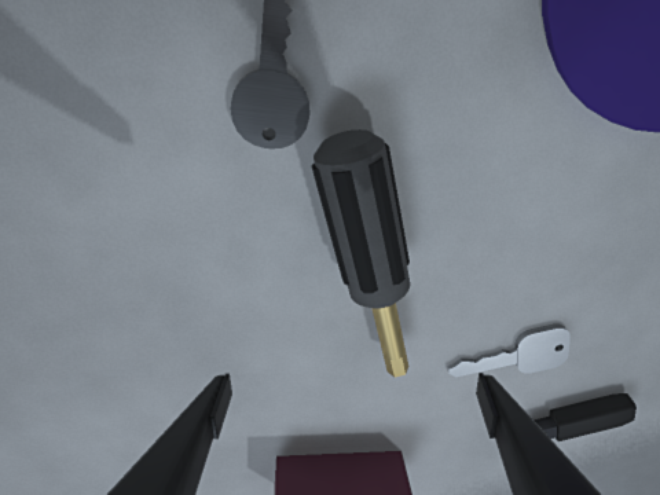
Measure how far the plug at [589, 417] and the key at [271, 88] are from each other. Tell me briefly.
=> Measured point to point, the plug at [589, 417] and the key at [271, 88] are 0.201 m apart.
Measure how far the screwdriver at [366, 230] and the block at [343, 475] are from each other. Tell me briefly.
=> Measured point to point, the screwdriver at [366, 230] and the block at [343, 475] are 0.131 m apart.
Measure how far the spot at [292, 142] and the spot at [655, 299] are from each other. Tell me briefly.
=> Measured point to point, the spot at [292, 142] and the spot at [655, 299] are 0.166 m apart.
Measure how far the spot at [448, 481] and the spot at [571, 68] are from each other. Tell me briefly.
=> Measured point to point, the spot at [448, 481] and the spot at [571, 68] are 0.205 m apart.
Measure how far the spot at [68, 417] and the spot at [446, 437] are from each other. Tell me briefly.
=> Measured point to point, the spot at [68, 417] and the spot at [446, 437] are 0.164 m apart.
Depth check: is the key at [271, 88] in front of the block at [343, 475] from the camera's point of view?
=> Yes
